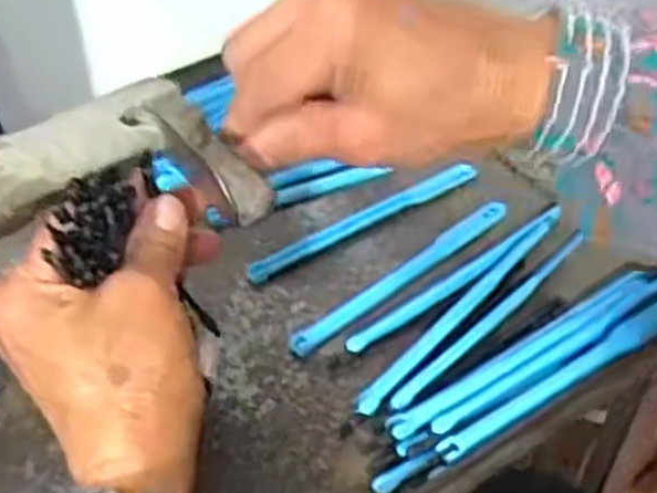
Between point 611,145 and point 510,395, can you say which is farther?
point 510,395

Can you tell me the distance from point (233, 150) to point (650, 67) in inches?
5.86

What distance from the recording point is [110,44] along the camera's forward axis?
1.592ft

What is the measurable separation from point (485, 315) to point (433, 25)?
0.526 ft

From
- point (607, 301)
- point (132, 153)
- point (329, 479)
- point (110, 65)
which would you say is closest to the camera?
point (132, 153)

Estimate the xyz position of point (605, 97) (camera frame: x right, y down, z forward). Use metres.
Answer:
(0.091, -0.049, 0.283)

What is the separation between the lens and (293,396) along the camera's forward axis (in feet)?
1.234

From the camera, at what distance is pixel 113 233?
29.6 cm

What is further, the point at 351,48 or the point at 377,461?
the point at 377,461

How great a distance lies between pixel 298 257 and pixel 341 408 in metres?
0.093

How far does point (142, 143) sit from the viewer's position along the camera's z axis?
0.317 metres

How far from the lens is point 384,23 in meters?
0.278

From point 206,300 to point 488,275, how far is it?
13.9 centimetres

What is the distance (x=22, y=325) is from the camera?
0.282 m

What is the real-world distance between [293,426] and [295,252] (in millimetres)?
100

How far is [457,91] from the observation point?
0.935 ft

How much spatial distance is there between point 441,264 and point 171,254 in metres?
0.158

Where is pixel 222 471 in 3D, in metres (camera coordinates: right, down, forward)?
(-0.044, 0.094, 0.348)

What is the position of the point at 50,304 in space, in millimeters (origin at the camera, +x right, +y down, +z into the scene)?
(-93, 19, 282)

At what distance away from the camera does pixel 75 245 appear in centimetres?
29.0

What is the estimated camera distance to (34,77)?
1.536 feet

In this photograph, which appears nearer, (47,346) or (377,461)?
(47,346)

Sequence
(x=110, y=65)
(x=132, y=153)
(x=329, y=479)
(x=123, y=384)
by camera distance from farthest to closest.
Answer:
(x=110, y=65) → (x=329, y=479) → (x=132, y=153) → (x=123, y=384)
